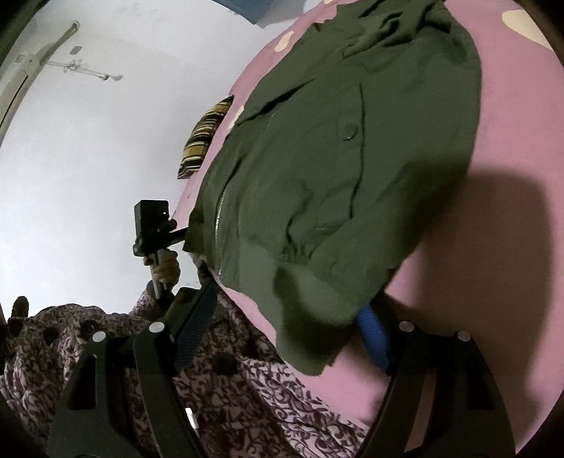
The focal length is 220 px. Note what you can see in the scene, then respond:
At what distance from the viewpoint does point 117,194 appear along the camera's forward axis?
0.98 meters

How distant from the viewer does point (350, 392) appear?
0.333ft

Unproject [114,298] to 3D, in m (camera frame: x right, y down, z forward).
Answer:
(-1.086, 0.442, 1.038)

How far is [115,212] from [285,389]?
130.5 cm

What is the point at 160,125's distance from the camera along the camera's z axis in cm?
106.5

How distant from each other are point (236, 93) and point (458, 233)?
102.9 centimetres

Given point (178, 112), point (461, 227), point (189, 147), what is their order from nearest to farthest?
1. point (461, 227)
2. point (189, 147)
3. point (178, 112)

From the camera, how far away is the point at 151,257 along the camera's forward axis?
0.41 meters

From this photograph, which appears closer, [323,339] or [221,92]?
[323,339]

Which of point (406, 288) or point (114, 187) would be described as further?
point (114, 187)

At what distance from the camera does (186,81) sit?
1.10 m

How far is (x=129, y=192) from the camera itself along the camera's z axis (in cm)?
102.4

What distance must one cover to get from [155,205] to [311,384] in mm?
461

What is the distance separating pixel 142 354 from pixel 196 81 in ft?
5.22

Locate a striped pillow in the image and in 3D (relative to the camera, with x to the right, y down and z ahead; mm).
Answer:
(204, 141), at (-346, -389, 863)

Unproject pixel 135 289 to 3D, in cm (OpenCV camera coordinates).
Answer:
(-93.7, 37.9, 111.9)

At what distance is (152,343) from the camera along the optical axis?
2.47 inches

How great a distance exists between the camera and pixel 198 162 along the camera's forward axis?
34.41 inches
